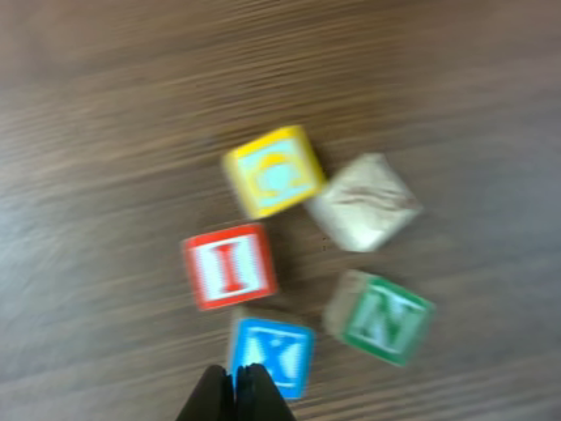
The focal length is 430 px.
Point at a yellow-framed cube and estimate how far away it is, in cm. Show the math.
Position in the image: (273, 171)
Edge pixels: (236, 190), (313, 154)
Size in the image = √((313 - 236)² + (190 - 154)²) = 85 px
True size ≈ 3.4 cm
Depth = focal length · true size / size in the image = 430 · 3.4 / 85 = 17.2 cm
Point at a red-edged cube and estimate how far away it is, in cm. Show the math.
Position in the image: (228, 254)
Edge pixels: (190, 275), (269, 257)
Size in the image = √((269 - 190)² + (275 - 257)²) = 81 px
True size ≈ 3.3 cm
Depth = focal length · true size / size in the image = 430 · 3.3 / 81 = 17.5 cm
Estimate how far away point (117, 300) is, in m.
0.199
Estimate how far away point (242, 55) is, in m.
0.201
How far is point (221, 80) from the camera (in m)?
0.201
